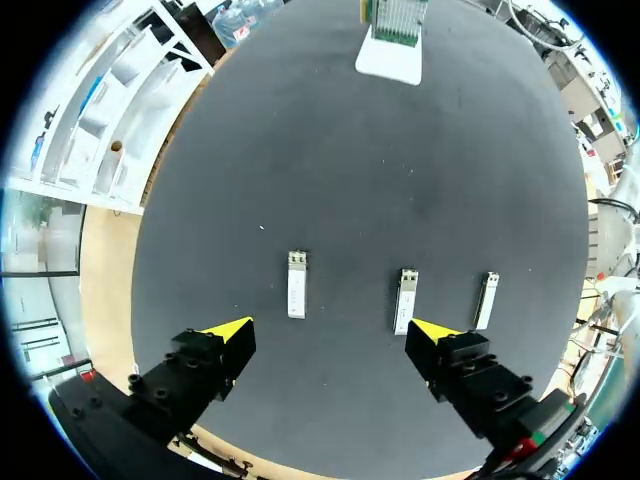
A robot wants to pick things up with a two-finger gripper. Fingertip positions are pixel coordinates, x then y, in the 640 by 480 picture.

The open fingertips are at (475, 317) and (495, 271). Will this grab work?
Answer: No

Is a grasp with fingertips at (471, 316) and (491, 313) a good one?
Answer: Yes

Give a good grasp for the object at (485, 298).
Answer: [[471, 300], [496, 302]]

